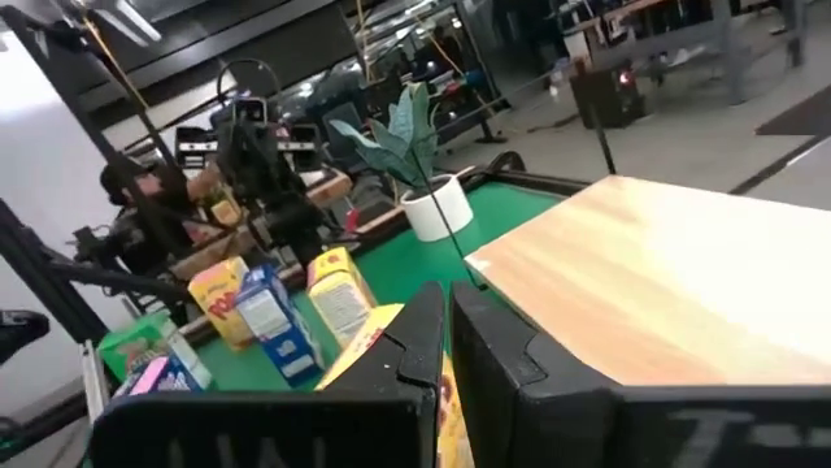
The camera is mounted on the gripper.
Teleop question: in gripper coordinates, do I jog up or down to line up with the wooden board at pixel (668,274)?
Move down.

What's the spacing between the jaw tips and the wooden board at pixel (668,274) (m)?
roughly 0.242 metres

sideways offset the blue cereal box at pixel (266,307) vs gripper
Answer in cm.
16.1 centimetres to the left, approximately.

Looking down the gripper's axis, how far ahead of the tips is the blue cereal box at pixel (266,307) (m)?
Approx. 0.287 metres.

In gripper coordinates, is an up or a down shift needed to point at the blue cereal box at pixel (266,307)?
It's down.

